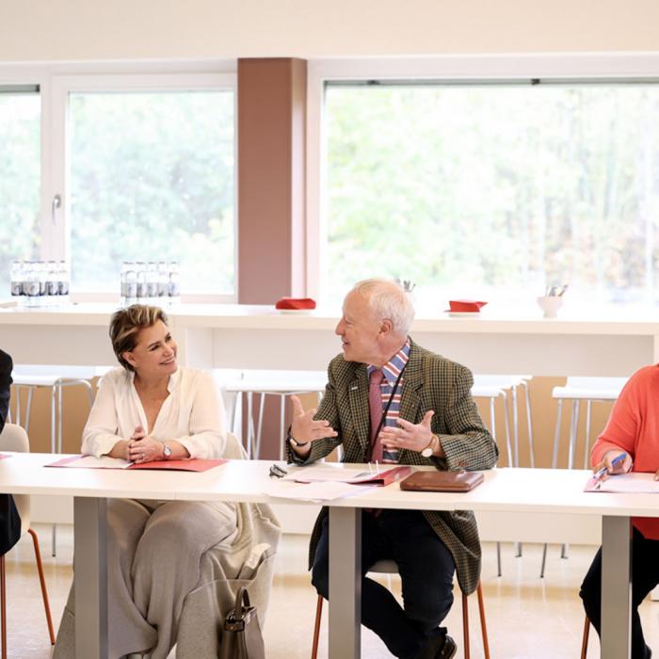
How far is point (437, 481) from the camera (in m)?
5.38
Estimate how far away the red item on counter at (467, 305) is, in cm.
865.9
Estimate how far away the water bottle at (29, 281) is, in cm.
925.0
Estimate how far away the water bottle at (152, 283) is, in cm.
927.2
